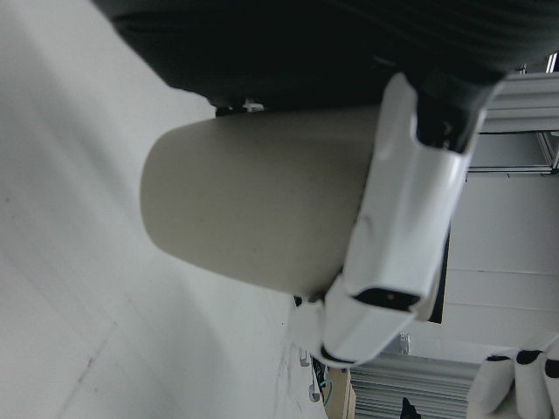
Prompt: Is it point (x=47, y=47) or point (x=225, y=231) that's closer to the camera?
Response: Point (x=225, y=231).

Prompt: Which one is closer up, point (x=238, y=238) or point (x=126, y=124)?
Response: Point (x=238, y=238).

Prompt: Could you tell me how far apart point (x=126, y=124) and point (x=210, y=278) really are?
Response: 22.6cm.

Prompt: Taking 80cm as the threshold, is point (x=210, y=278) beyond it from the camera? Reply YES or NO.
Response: NO.

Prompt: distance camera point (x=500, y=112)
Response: 48.0cm.

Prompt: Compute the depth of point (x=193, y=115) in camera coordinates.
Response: 46.4cm.

